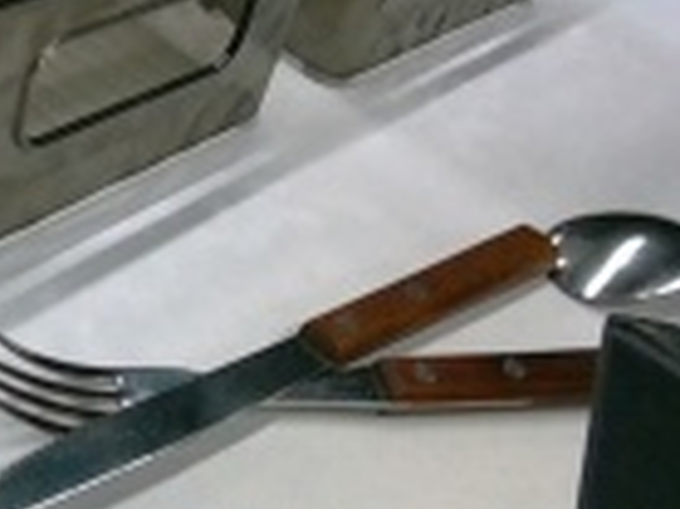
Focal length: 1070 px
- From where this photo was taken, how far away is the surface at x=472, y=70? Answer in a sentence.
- The range from the camera to the surface at x=472, y=70 is 41.8 cm.
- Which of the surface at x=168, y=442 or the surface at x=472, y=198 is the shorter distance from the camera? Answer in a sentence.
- Of the surface at x=168, y=442 and the surface at x=472, y=198, the lower depth value goes to the surface at x=168, y=442.
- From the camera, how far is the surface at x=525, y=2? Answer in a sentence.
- In this image, the depth of the surface at x=525, y=2 is roughly 47.7 cm.
